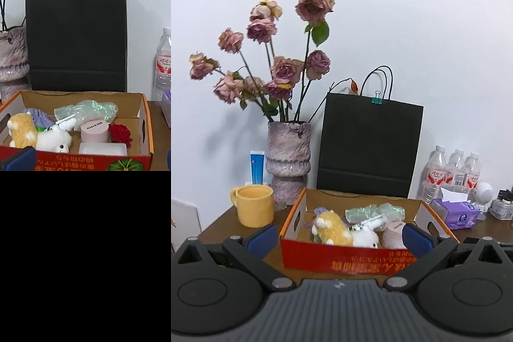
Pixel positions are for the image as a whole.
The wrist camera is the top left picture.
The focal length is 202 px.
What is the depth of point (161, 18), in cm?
51.1
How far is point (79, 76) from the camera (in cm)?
49.3
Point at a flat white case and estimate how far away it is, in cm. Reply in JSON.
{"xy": [102, 149], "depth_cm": 34.4}
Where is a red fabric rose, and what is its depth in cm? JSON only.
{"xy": [120, 132], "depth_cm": 39.5}
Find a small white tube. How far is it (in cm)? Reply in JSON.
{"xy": [65, 122], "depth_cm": 40.5}
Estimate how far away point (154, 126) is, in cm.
48.0
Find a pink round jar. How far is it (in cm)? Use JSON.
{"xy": [95, 128], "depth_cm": 38.6}
